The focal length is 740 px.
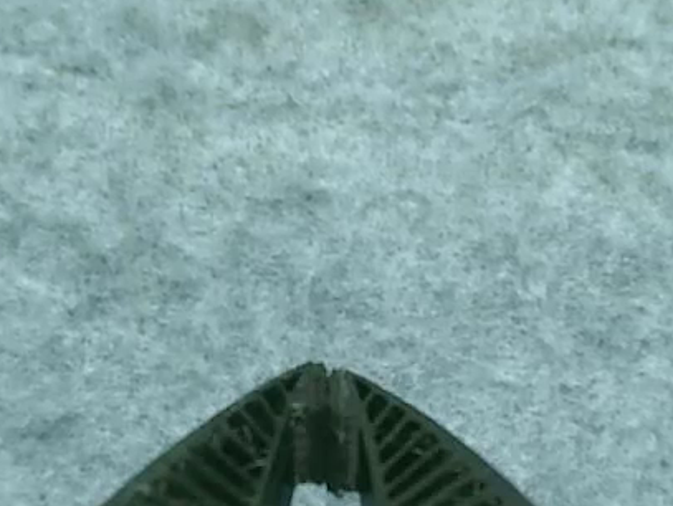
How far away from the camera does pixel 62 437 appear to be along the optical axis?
0.148 meters

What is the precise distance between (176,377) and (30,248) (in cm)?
3.8

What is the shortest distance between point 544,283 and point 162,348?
77mm

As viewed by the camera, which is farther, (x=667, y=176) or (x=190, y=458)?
(x=667, y=176)

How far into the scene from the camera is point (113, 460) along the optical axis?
14.8cm

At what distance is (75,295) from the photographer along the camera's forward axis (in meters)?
0.150

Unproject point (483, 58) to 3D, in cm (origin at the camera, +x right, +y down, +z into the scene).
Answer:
(3.1, -4.0, 15.3)

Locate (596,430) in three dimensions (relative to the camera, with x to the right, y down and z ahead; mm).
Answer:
(52, 35, 146)

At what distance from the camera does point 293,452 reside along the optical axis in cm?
11.3

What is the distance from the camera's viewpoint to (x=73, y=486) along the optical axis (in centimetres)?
14.7

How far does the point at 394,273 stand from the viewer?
150 millimetres

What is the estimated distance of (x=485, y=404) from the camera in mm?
147

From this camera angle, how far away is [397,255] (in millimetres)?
150

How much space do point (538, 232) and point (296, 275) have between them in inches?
1.96

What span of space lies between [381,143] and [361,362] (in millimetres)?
45

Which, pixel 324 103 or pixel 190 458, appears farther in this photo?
pixel 324 103

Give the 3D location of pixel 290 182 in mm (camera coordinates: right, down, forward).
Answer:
(-9, -14, 151)

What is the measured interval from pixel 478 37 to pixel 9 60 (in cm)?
9.5

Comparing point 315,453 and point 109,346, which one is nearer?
point 315,453

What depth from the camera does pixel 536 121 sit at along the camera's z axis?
0.499ft

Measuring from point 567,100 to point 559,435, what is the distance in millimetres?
68
